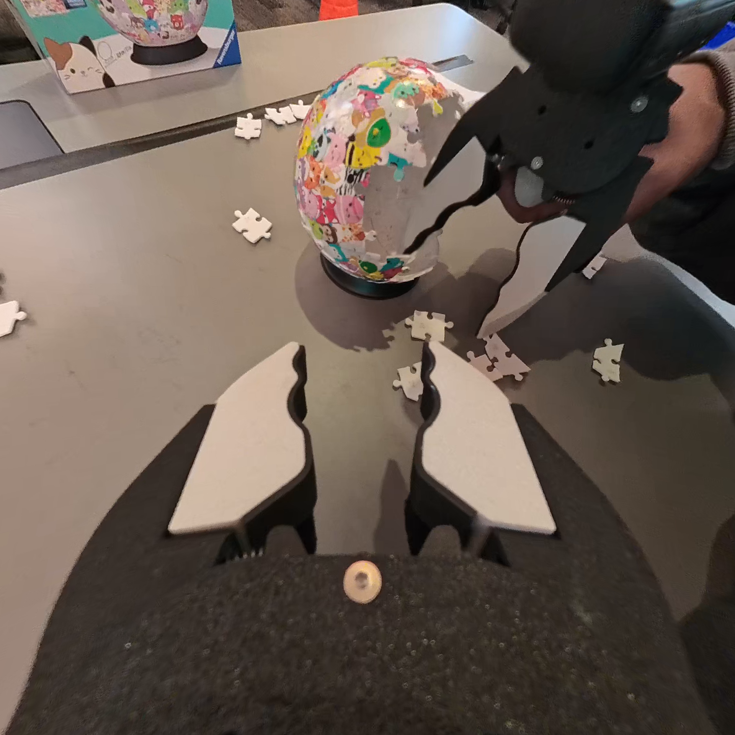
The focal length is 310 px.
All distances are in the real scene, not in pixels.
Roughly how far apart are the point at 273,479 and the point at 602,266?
38.5 centimetres

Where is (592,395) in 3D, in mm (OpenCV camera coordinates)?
(183, 23, 250)

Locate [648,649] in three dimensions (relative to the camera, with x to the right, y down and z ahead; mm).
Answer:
(41, 41, 45)

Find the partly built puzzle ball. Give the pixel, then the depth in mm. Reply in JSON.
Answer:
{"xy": [342, 175], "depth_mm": 163}

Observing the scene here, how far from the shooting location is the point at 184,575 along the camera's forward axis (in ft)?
0.17

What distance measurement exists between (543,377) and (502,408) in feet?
0.63

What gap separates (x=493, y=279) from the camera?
290 mm

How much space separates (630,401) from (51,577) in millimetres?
396

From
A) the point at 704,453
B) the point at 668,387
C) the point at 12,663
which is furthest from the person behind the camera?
the point at 668,387

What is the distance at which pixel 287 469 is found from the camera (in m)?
0.07

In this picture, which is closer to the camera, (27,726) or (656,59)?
(27,726)

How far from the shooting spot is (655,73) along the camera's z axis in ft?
0.41

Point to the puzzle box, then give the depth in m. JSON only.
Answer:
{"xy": [131, 40], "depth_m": 0.308}

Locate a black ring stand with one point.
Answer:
(366,284)

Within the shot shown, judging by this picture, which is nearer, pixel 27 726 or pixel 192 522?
pixel 27 726

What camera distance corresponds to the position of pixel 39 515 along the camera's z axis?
0.541 feet

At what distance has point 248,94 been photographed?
0.35 meters

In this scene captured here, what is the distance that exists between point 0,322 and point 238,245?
16.2cm

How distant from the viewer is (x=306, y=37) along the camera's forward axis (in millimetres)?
432

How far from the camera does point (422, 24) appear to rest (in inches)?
20.09
